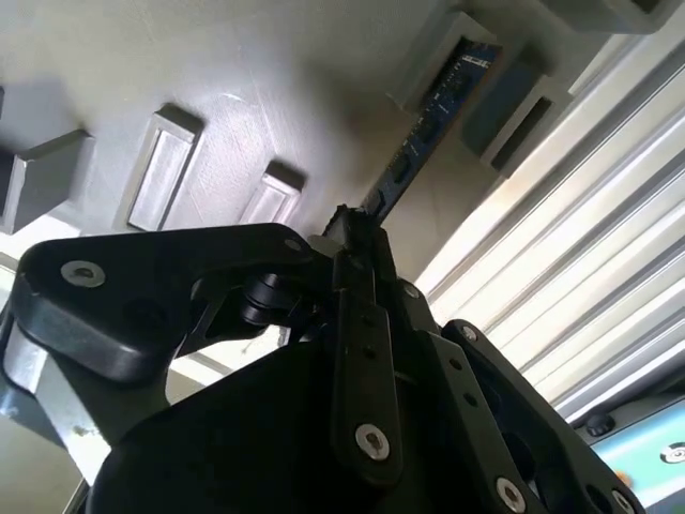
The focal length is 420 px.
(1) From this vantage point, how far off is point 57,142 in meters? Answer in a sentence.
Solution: Point 57,142 sits about 0.159 metres away.
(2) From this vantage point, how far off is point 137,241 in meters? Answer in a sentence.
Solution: Point 137,241 sits about 0.088 metres away.
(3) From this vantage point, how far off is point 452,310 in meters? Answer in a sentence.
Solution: Point 452,310 sits about 0.230 metres away.
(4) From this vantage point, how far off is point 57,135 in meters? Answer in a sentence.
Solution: Point 57,135 sits about 0.174 metres away.
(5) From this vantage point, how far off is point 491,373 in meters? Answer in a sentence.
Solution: Point 491,373 sits about 0.102 metres away.
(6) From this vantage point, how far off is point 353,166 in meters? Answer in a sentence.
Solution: Point 353,166 sits about 0.181 metres away.
